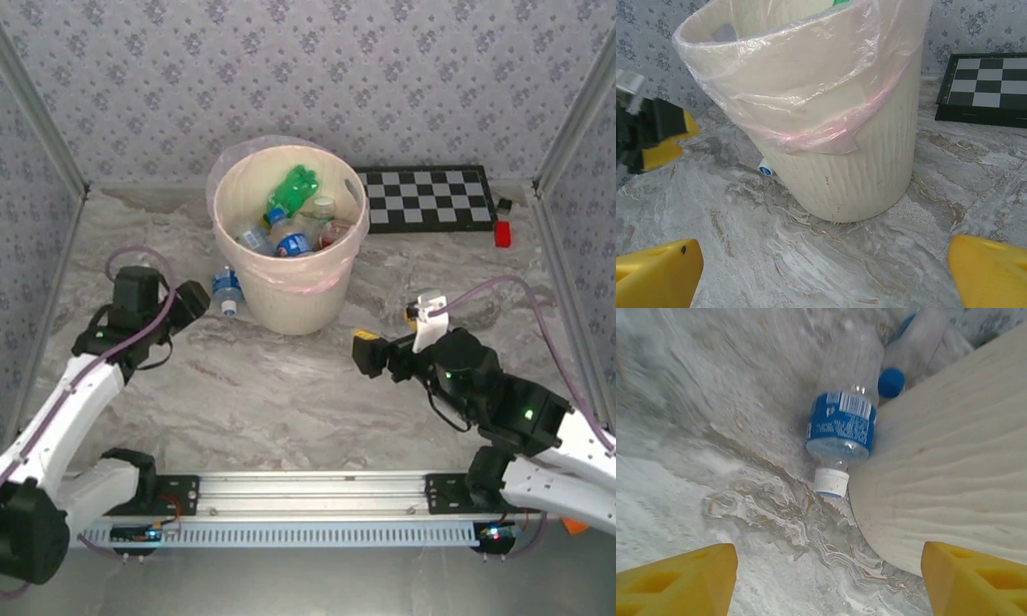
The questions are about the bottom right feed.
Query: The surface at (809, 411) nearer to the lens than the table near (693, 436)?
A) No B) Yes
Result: A) No
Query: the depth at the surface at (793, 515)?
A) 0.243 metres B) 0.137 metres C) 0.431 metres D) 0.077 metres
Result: A) 0.243 metres
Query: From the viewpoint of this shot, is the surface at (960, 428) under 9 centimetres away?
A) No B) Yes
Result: A) No
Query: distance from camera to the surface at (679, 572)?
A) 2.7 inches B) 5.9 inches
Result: A) 2.7 inches
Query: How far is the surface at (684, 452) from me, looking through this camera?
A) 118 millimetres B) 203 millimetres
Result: B) 203 millimetres
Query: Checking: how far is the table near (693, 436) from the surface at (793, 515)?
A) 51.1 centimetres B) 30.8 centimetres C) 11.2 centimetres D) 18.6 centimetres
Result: C) 11.2 centimetres
